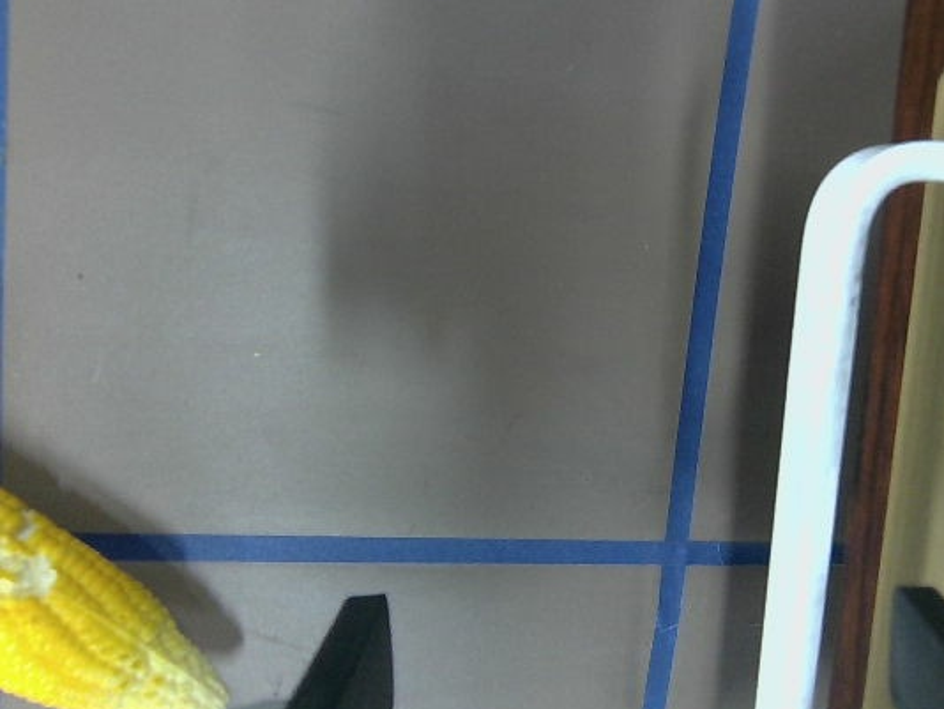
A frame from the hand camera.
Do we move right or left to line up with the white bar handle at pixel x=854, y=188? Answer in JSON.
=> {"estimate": "right"}
